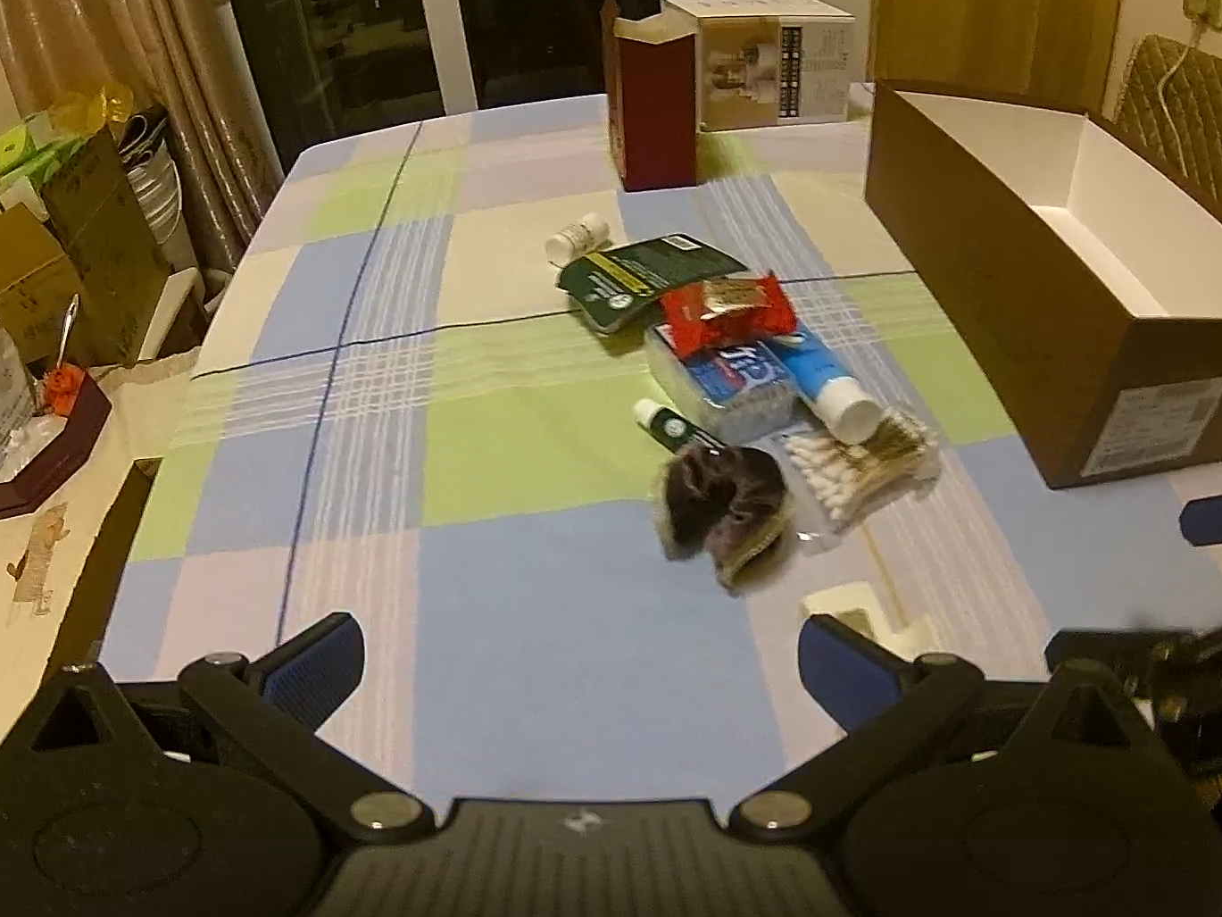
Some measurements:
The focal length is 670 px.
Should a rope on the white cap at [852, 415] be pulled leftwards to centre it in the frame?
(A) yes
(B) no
A
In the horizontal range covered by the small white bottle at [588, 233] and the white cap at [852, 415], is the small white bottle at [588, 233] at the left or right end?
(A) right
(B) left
B
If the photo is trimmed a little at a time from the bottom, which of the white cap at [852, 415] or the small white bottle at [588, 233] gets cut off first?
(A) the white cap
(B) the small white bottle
A
